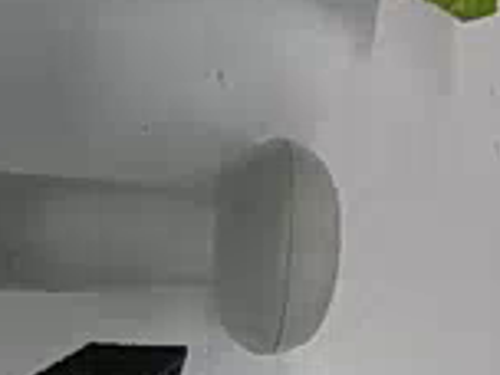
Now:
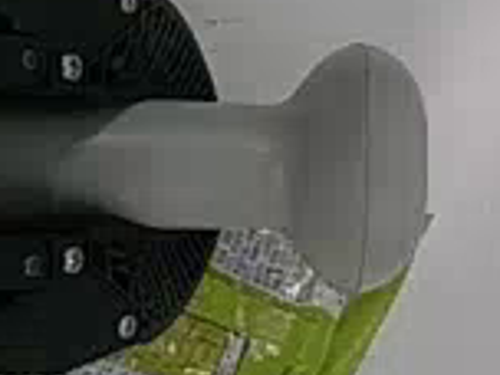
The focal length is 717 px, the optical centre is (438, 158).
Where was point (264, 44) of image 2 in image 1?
out of view
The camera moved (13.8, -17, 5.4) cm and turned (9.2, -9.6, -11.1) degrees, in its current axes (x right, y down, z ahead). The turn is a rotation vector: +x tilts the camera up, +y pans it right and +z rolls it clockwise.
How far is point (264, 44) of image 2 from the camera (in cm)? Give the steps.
Same point in image 1: out of view, so can't triangulate
Estimated depth ≈ 31.5 cm
